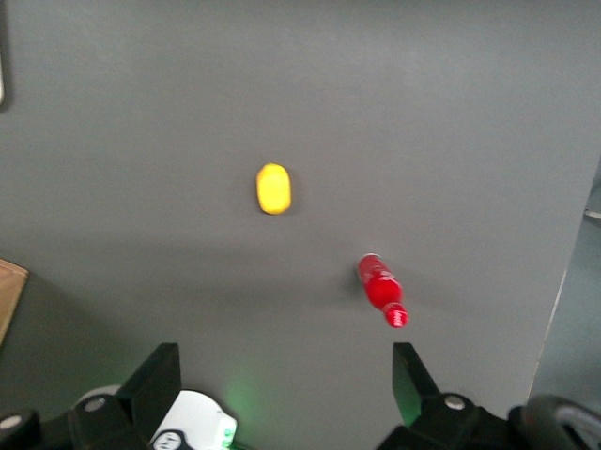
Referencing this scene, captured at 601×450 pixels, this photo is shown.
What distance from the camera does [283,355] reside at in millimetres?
680

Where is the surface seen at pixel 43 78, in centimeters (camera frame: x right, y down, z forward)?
(-40.1, -22.6, 54.9)

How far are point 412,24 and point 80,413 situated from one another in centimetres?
61.6

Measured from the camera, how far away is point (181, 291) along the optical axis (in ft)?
2.11

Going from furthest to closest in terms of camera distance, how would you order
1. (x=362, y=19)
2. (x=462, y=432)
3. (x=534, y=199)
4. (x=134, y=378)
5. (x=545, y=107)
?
(x=534, y=199) → (x=545, y=107) → (x=362, y=19) → (x=134, y=378) → (x=462, y=432)

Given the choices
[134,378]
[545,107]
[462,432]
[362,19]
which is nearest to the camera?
[462,432]

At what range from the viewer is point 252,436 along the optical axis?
72.3cm

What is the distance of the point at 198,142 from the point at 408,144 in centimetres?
33.9

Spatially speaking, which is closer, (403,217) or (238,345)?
(403,217)

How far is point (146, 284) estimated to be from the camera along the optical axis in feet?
2.09

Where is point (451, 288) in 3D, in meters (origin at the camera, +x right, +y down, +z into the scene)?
(0.266, 0.115, 0.656)

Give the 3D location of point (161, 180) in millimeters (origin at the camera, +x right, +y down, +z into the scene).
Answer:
(-235, -74, 593)

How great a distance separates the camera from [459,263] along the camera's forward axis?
645 mm

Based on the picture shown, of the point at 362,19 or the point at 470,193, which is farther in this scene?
the point at 470,193

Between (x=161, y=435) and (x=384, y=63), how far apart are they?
710 mm

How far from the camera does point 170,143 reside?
22.79 inches

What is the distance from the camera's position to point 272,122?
57.5cm

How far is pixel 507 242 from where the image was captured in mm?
637

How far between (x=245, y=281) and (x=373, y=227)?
0.797 ft

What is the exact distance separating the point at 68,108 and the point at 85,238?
0.21 meters

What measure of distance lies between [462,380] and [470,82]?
0.55m

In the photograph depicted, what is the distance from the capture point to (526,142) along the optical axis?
1.952 feet

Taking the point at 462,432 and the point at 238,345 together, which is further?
the point at 238,345
